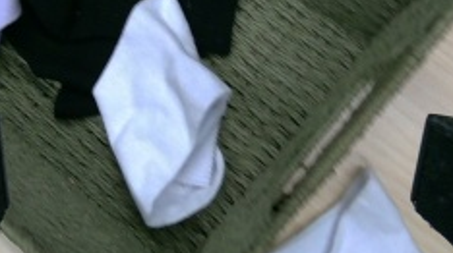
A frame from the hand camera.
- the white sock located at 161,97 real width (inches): 3.3
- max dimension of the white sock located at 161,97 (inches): 5.1
